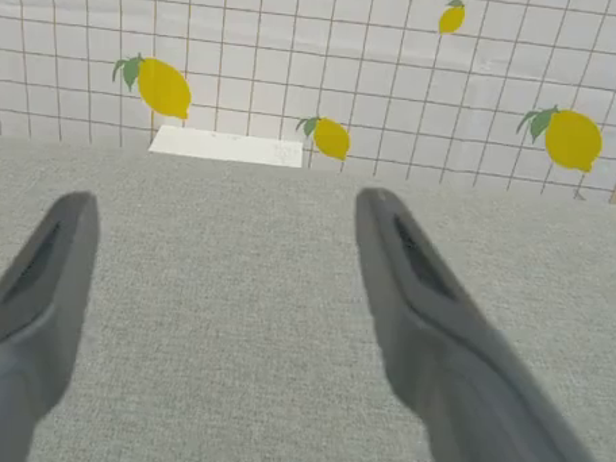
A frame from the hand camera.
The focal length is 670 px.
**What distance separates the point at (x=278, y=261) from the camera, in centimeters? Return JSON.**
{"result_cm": 36.6}

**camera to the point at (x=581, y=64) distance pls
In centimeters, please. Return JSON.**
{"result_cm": 92.6}

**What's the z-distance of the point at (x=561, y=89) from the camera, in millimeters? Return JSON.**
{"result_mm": 945}

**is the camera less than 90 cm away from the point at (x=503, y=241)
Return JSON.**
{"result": true}

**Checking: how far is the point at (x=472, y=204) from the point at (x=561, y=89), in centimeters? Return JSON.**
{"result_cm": 56.3}

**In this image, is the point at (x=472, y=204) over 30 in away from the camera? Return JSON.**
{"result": false}

